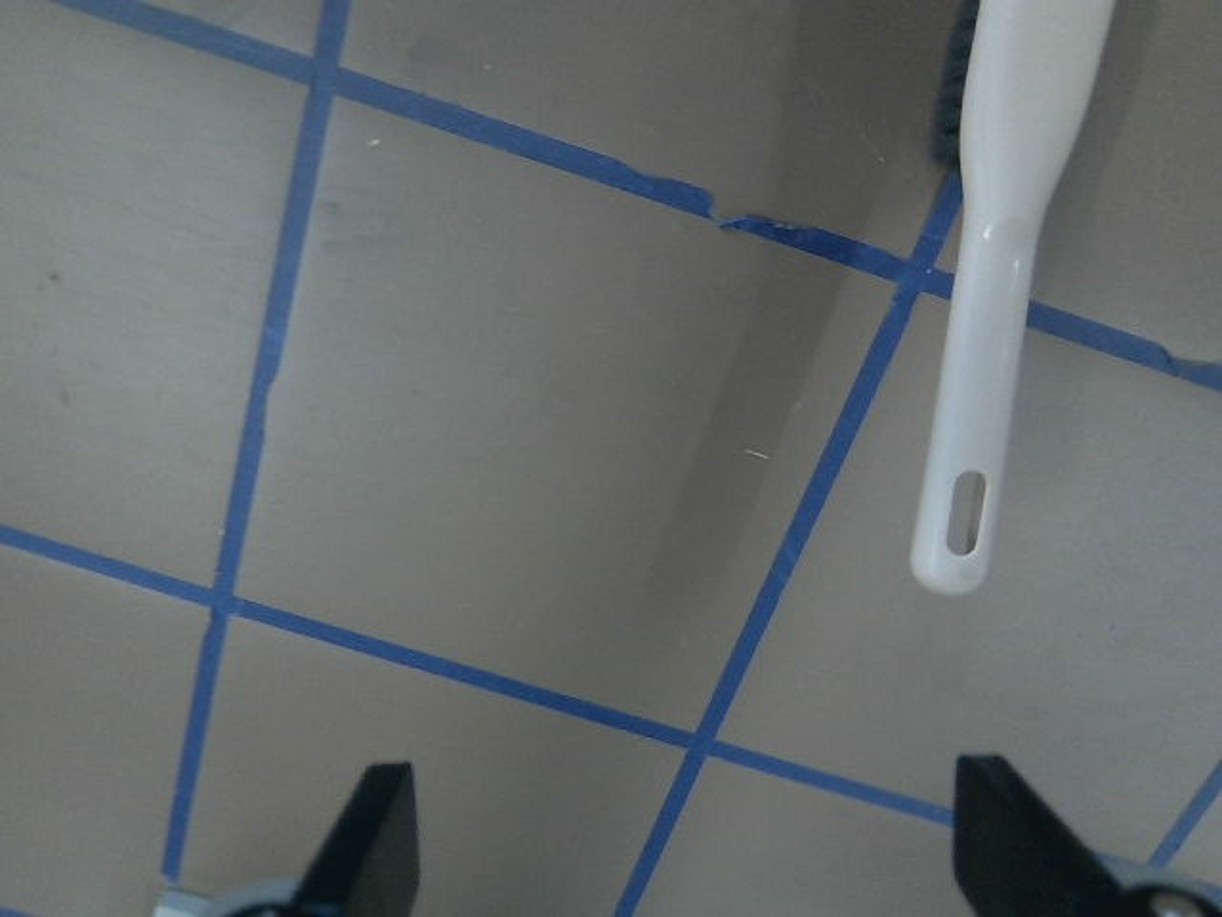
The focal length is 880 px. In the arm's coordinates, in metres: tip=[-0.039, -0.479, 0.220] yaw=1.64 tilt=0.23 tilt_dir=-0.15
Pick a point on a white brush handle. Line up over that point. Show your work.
White brush handle: at (1037, 48)
Going straight down, the gripper lands at: (670, 433)
Offset right in the picture: about 0.109 m
Offset up in the picture: about 0.140 m
Picture right, in the arm's axes = (cos(yaw), sin(yaw)) = (cos(1.64), sin(1.64)) = (-0.069, 0.998)
Picture up, in the arm's axes = (-sin(yaw), cos(yaw)) = (-0.998, -0.069)
Move = offset right * picture right + offset up * picture up = 0.109 * (-0.069, 0.998) + 0.140 * (-0.998, -0.069) = (-0.147, 0.099) m
New position = tip + move = (-0.039, -0.479) + (-0.147, 0.099) = (-0.186, -0.380) m
Length of the move = sqrt((-0.147)^2 + 0.099^2) = 0.177 m
Lined up to begin with (within 0.02 m)? 0.177 >= 0.02, so no
